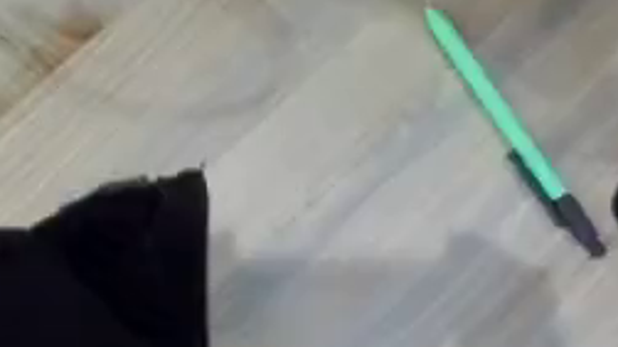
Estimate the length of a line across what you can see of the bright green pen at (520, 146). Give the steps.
Physical span ≈ 14.4 cm
Edge pixels: (426, 12), (597, 255)
Apparent span = sqrt((597 - 426)^2 + (255 - 12)^2) = 297 px
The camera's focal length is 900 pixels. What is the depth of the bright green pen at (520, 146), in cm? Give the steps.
Distance from the camera = focal length * physical span / apparent span = 900 * 14.4 / 297 = 43.6 cm
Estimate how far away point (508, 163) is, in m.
0.443
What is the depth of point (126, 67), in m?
0.460
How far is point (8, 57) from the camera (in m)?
0.463
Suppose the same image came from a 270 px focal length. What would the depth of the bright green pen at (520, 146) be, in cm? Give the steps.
Distance from the camera = focal length * physical span / apparent span = 270 * 14.4 / 297 = 13.1 cm
